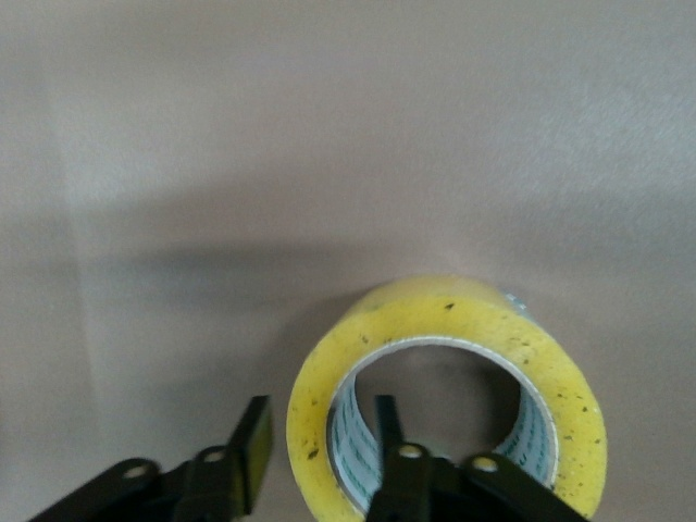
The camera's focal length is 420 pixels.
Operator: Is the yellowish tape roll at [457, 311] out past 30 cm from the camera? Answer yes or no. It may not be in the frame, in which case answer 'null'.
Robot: No.
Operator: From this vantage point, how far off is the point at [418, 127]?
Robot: 18.4 cm.
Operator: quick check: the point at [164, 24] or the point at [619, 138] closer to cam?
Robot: The point at [619, 138].
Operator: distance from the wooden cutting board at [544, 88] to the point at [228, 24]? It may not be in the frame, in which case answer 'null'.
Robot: null
